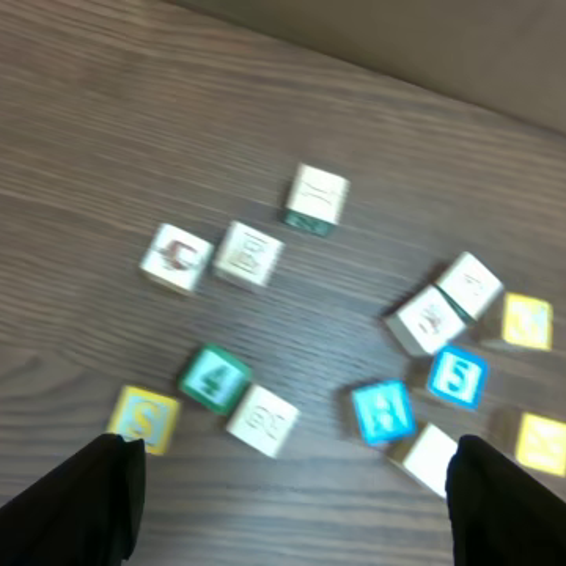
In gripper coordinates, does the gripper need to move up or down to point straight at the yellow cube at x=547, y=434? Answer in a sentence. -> To aim directly at the yellow cube at x=547, y=434, the end effector must shift, in its own frame, down.
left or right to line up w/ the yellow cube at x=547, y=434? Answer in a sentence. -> In the photo, the yellow cube at x=547, y=434 is found to the right of the gripper.
